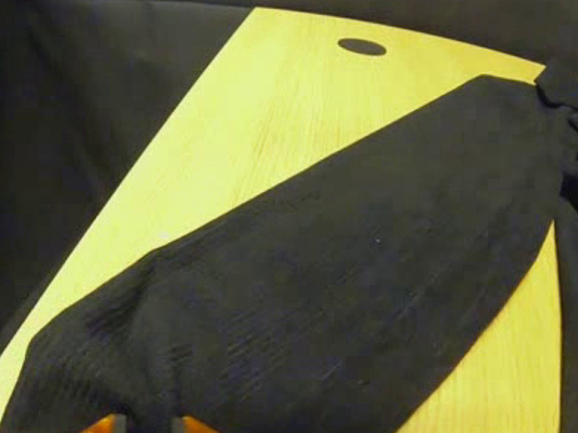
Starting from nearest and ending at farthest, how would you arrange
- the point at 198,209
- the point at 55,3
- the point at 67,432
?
the point at 67,432
the point at 198,209
the point at 55,3

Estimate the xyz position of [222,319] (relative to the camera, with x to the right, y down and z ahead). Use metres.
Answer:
(-0.024, 0.045, 0.173)

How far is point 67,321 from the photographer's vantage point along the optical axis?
157 mm

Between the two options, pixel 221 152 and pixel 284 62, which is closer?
pixel 221 152

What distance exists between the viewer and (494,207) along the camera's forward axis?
0.874ft

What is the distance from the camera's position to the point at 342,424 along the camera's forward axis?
0.486 ft

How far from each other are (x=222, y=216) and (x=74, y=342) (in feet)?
0.333

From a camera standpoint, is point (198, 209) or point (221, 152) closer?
point (198, 209)

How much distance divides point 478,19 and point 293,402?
668 mm

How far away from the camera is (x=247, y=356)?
0.162 metres

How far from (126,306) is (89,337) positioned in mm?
21

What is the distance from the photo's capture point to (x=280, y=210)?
0.767 ft

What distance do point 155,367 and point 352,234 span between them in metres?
0.119

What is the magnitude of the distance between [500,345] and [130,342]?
160 mm

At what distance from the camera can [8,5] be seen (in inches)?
22.33

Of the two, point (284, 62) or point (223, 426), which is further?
point (284, 62)

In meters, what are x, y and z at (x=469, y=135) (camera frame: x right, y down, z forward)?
(0.141, -0.069, 0.337)

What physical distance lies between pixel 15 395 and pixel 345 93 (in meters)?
0.342

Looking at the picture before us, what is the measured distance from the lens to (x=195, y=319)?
6.69 inches

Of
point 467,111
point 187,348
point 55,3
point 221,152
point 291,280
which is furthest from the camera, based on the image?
point 55,3

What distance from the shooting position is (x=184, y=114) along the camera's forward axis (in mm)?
318

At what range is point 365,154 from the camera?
11.45 inches

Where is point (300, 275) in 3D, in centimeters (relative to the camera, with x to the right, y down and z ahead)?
(0.6, 2.8, 19.9)
